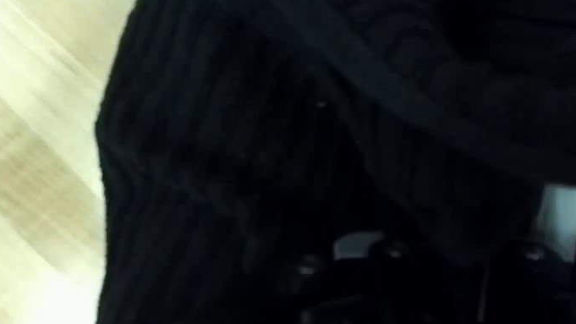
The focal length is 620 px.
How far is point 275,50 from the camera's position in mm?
158

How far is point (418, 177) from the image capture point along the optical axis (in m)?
0.142

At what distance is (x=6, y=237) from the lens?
0.663 feet

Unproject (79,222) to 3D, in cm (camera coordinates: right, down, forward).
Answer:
(-6.5, 1.9, 19.9)

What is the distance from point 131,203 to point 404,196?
0.074 metres

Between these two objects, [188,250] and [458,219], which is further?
[188,250]

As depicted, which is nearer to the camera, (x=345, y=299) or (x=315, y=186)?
(x=345, y=299)

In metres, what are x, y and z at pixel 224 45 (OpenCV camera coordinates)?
(-0.016, -0.030, 0.159)

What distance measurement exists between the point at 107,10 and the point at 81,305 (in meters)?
0.094

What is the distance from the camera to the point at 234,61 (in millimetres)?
159

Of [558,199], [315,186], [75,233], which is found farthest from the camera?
[75,233]

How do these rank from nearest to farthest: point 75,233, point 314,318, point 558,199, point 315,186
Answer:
point 314,318, point 558,199, point 315,186, point 75,233

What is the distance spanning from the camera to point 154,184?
0.547 ft

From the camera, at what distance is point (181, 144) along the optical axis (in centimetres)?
16.1

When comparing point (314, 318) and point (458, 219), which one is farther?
point (458, 219)

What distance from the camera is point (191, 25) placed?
161mm

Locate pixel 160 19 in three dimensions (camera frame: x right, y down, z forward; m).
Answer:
(-0.033, -0.037, 0.165)

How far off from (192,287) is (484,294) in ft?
0.239

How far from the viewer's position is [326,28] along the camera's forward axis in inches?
5.62

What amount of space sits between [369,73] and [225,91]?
0.129ft

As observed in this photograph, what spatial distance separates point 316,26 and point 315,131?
29 millimetres

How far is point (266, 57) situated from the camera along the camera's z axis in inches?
6.26

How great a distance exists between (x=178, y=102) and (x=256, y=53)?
0.078 feet
